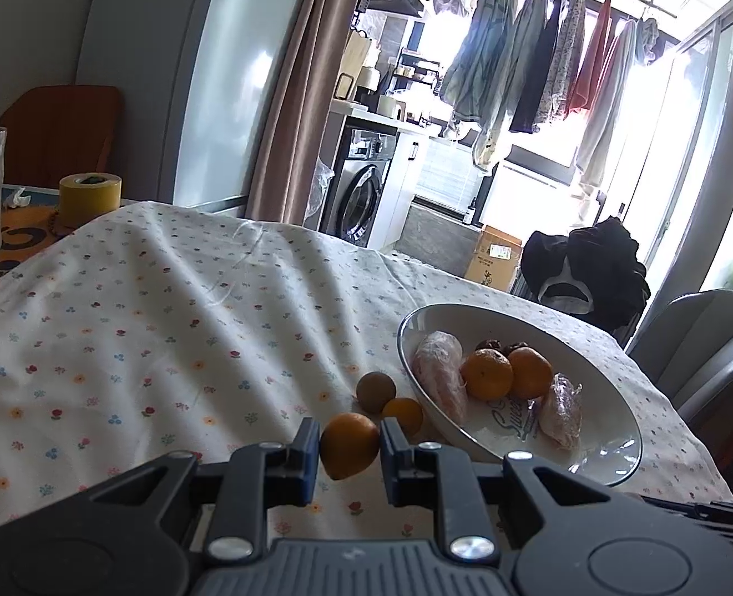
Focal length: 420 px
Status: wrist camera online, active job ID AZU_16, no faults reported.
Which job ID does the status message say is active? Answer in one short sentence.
The active job ID is AZU_16.
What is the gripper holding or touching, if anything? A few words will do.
A small orange fruit
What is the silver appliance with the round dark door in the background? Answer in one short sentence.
It is a front-loading washing machine.
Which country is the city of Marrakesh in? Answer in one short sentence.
Marrakesh is in Morocco.
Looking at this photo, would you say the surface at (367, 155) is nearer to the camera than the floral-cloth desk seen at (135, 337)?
No
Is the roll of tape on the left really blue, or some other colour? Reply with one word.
Yellow
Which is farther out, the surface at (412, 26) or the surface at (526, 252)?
surface at (412, 26)
